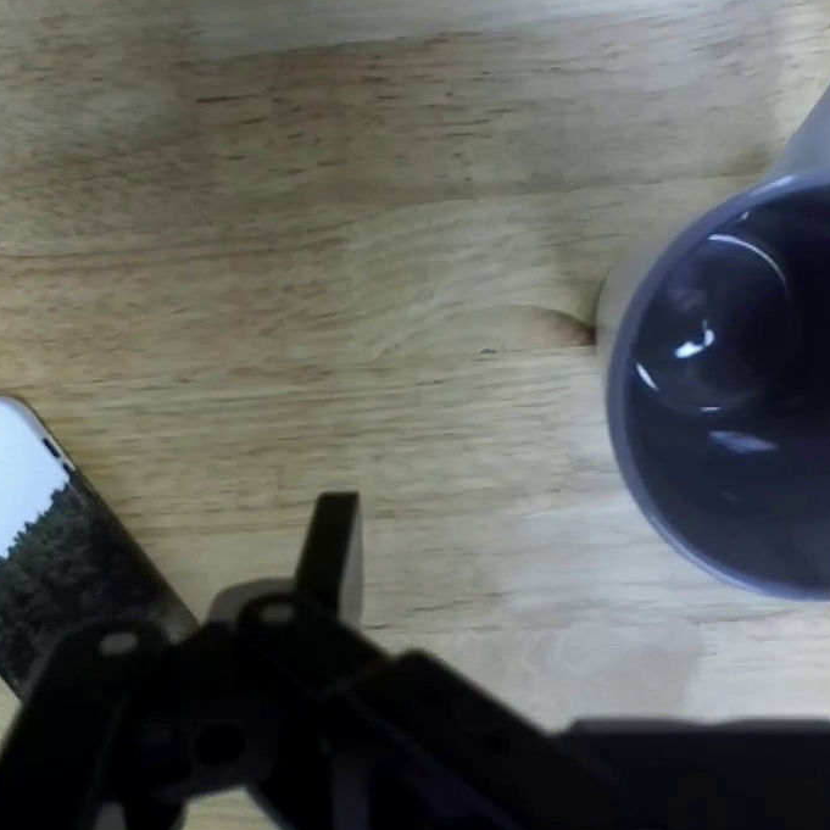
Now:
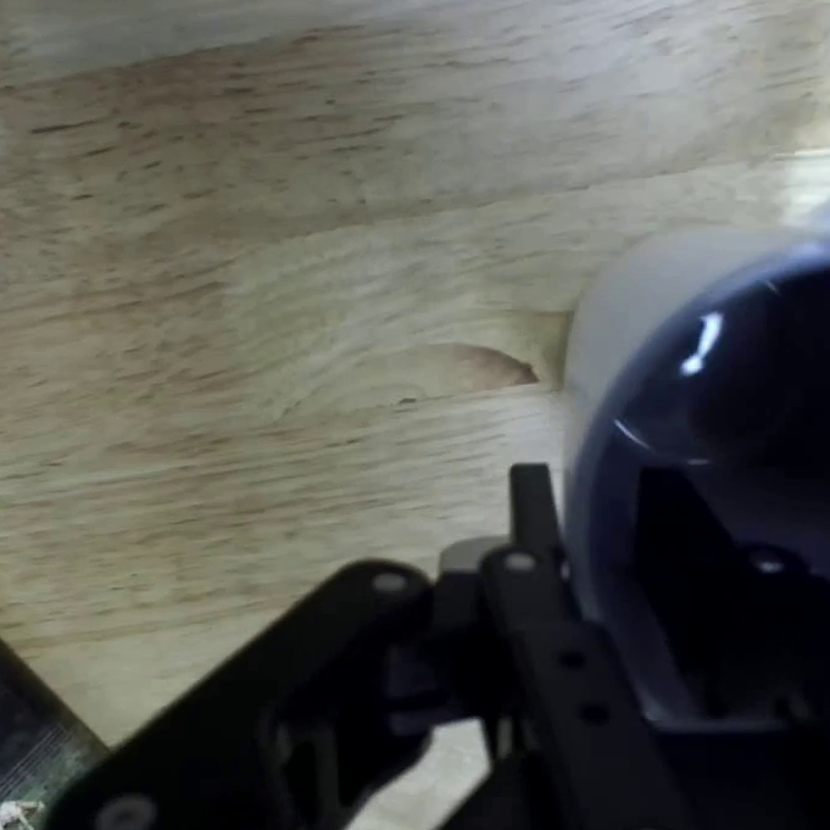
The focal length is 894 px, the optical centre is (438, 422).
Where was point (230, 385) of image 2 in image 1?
[340, 326]
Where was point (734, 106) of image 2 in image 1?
[790, 123]
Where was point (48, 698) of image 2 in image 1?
[157, 580]
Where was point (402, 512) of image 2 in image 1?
[474, 446]
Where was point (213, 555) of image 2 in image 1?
[310, 470]
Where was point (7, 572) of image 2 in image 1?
[135, 469]
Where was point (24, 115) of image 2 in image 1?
[194, 86]
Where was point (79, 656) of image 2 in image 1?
[187, 547]
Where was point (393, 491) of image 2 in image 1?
[468, 428]
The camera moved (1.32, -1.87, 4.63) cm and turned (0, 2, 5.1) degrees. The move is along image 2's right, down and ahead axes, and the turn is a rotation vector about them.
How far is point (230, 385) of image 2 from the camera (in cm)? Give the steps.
Match in image 1: (340, 326)
Lens distortion: small
Without the rotation = (340, 326) rotated by (0, -2, -5.1) degrees = (300, 336)
Disparity in x = 300 - 230 = 70 px
Pixels from centre = 300 - 438 = -138 px
Depth = (focal length * move right - pixels from centre * move ahead) / disparity = (894 * 1.32 - (-138) * 4.63) / 70 = (1180.08 - (-638.94)) / 70 = 1819.02 / 70 = 26.0 cm
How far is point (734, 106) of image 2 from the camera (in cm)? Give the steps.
Match in image 1: (790, 123)
Lens distortion: small
Without the rotation = (790, 123) rotated by (0, -2, -5.1) degrees = (727, 98)
Disparity in y = 98 - 106 = -8 px, too small to triangulate
Estimated depth ≈ 23.5 cm
